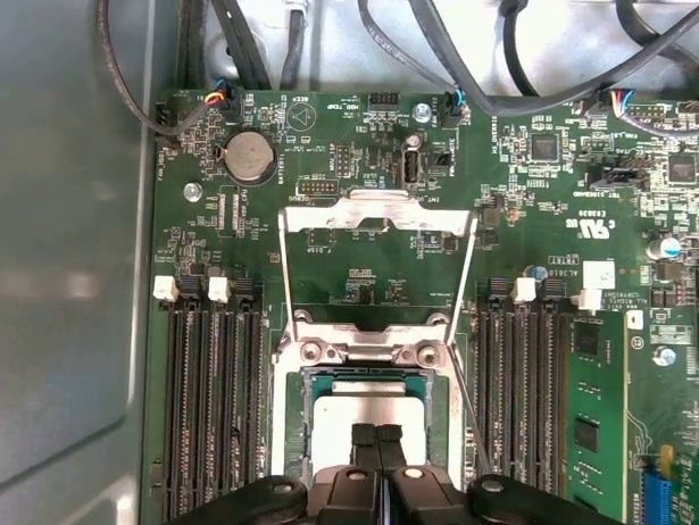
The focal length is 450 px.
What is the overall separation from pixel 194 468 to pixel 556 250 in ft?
0.56

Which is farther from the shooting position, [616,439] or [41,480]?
[616,439]

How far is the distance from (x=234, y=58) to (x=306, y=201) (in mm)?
76

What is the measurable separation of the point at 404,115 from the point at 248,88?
2.79 inches

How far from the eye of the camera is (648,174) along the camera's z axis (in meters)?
0.19

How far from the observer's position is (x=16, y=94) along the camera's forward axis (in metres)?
0.11

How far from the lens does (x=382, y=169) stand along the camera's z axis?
0.617 feet

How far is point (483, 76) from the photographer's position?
202 mm

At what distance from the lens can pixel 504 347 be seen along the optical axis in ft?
0.59

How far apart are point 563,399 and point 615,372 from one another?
0.03 metres

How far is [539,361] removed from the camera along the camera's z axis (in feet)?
0.58

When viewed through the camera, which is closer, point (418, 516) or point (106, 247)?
point (418, 516)

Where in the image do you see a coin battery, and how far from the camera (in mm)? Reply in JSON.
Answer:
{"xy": [247, 158], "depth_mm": 182}

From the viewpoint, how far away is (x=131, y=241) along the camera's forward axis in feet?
0.57

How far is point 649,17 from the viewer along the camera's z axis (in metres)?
0.21

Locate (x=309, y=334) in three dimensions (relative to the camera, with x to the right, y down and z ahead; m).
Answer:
(-0.015, 0.028, 0.173)

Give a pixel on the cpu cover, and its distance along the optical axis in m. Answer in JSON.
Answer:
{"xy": [377, 213], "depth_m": 0.142}

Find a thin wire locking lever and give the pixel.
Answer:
(472, 414)

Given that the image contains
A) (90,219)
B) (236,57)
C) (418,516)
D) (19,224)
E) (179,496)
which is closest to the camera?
(418,516)

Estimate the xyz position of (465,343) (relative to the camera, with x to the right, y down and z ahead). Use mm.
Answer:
(47, 33, 182)
